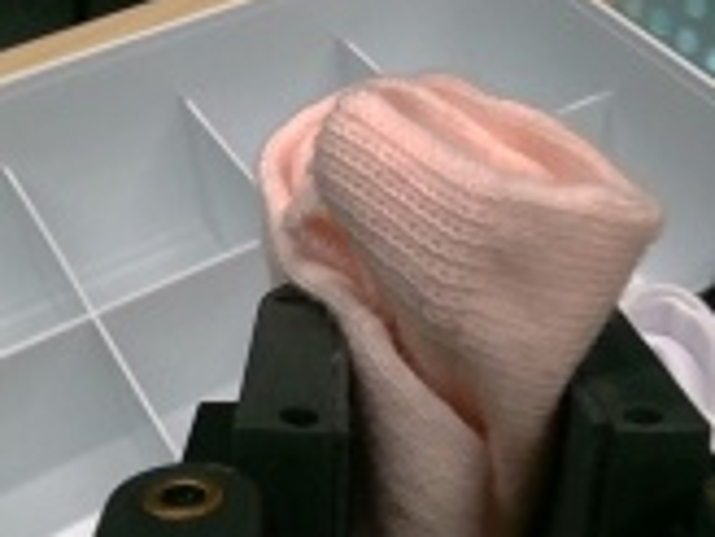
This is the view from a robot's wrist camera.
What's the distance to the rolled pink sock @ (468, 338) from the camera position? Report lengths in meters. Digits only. 0.085
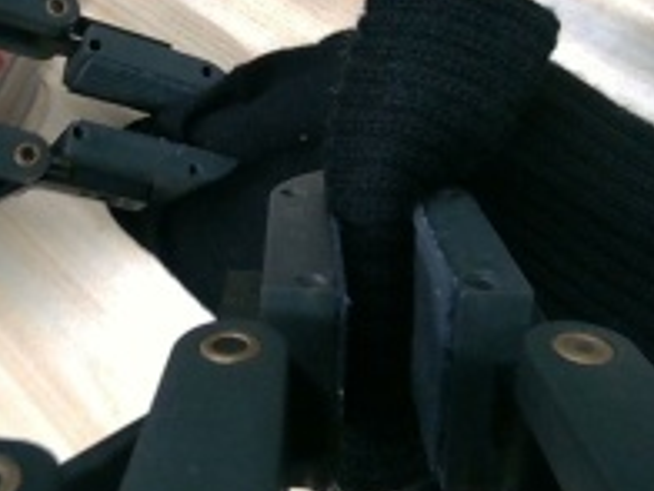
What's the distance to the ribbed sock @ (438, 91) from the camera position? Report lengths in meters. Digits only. 0.094
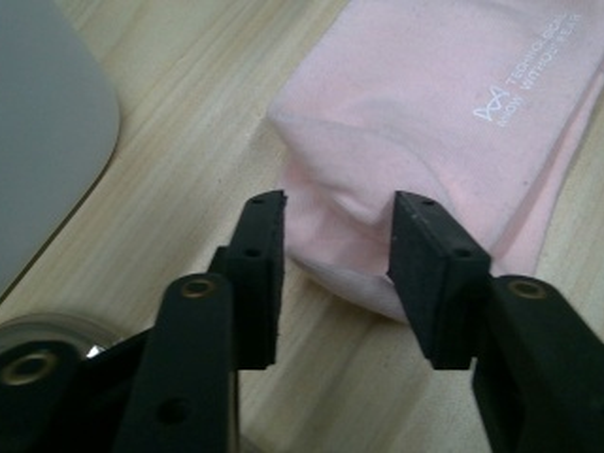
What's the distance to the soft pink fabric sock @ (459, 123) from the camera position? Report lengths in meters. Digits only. 0.120
